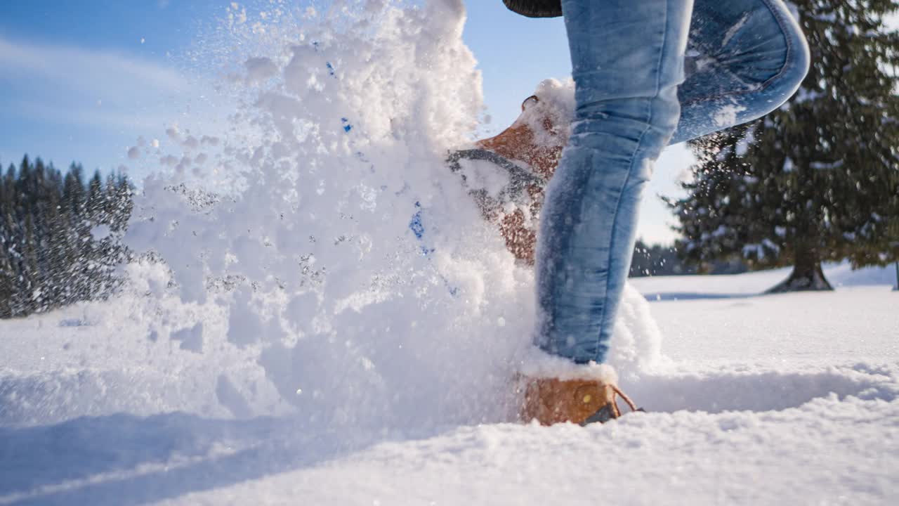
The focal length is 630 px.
Operator: Depth reading at pixel (779, 28)? [cm] Round it.
Robot: around 80 cm
Operator: i need the depth for pixel (348, 179)
[cm] Round it.
Robot: around 81 cm
Operator: Depth to the brown leather boot located at (532, 159), please. [cm] Round it.
Robot: around 86 cm
